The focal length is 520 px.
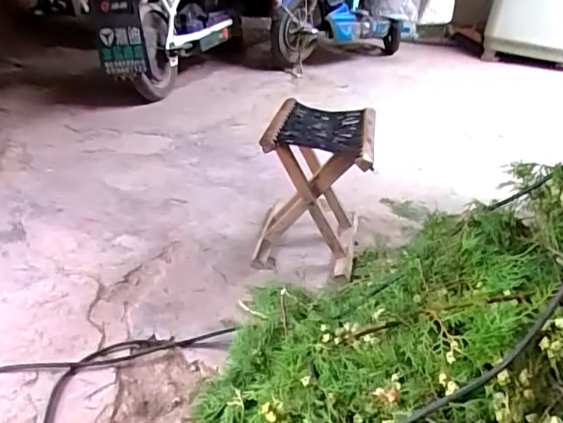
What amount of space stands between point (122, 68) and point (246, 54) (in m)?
0.912

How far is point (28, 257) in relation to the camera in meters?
1.186

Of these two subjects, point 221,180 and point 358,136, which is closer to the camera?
point 358,136

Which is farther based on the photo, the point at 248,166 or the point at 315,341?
the point at 248,166

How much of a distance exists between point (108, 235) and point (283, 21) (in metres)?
1.820

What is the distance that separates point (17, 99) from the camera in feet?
6.123

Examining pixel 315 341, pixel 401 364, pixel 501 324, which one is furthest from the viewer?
pixel 315 341

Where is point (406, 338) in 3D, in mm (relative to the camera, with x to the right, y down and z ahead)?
(170, 171, 709)

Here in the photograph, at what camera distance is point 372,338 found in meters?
0.839

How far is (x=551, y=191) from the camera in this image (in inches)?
34.60

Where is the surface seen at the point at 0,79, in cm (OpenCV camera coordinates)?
(-107.3, -50.3, 200.9)

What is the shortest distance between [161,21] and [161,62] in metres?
0.190

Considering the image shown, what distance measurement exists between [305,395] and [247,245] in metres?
0.638

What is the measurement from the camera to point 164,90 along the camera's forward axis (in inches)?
79.94

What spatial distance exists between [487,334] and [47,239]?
0.991 meters

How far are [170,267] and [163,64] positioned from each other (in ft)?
3.417

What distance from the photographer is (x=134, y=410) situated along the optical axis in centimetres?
88.3

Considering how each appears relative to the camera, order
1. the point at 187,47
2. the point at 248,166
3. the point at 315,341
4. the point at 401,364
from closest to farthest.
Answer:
the point at 401,364 < the point at 315,341 < the point at 248,166 < the point at 187,47

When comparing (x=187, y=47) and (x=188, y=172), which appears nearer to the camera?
(x=188, y=172)

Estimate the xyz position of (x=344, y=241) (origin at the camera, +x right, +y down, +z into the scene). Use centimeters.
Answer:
(15.5, 7.4, 128.6)

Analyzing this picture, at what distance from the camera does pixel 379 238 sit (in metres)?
1.340

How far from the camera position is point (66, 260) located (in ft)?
3.938

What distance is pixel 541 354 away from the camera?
661mm
